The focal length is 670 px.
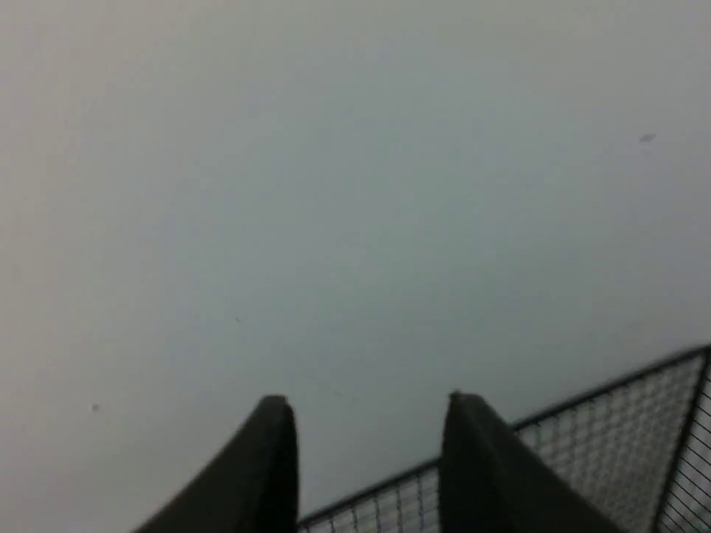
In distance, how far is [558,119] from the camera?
27.2cm

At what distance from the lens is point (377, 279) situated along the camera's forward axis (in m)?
0.275

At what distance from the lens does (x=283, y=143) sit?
223mm

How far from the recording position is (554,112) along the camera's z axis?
0.882 feet

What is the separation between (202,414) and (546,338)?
183 millimetres

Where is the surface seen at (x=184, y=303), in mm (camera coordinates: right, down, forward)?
(-61, 13, 238)

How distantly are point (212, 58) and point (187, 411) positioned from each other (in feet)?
0.458

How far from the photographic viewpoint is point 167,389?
255mm

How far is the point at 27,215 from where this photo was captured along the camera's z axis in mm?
198

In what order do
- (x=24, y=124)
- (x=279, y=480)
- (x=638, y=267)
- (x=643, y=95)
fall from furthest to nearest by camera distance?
1. (x=638, y=267)
2. (x=643, y=95)
3. (x=24, y=124)
4. (x=279, y=480)

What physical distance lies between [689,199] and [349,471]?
0.722 feet

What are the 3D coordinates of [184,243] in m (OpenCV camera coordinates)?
(-0.058, -0.008, 0.225)

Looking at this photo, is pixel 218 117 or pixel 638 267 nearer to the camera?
pixel 218 117

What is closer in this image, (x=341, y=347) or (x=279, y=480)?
(x=279, y=480)

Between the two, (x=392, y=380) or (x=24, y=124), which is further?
(x=392, y=380)

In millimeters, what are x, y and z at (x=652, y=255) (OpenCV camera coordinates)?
(156, -6, 353)

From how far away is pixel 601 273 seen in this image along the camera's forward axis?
342 millimetres

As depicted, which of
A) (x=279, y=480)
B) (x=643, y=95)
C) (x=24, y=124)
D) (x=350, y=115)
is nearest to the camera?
(x=279, y=480)

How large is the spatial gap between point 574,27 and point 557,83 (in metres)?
0.021

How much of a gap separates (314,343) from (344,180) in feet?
0.242

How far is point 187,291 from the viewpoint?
236 mm

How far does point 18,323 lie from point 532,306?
227mm

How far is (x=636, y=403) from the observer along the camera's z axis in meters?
0.430
